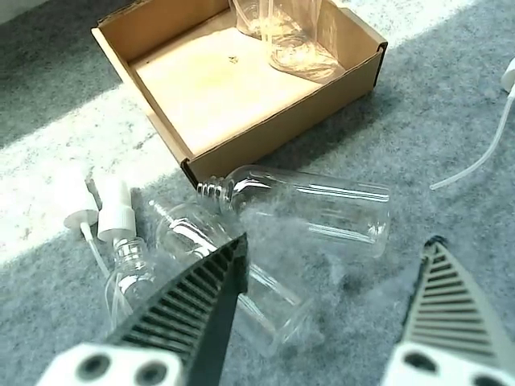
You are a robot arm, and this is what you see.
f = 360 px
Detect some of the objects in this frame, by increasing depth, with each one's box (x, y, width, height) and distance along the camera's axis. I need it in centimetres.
- clear plastic bottle: [150, 202, 162, 154], 21.0 cm
- clear plastic bottle: [197, 166, 193, 91], 22.7 cm
- white spray pump: [97, 177, 39, 69], 22.7 cm
- clear plastic bottle: [105, 237, 66, 91], 22.8 cm
- white spray pump: [58, 166, 51, 111], 23.5 cm
- white spray pump: [430, 58, 85, 132], 24.6 cm
- cardboard box: [92, 0, 295, 184], 28.4 cm
- clear plastic bottle: [260, 0, 85, 84], 29.8 cm

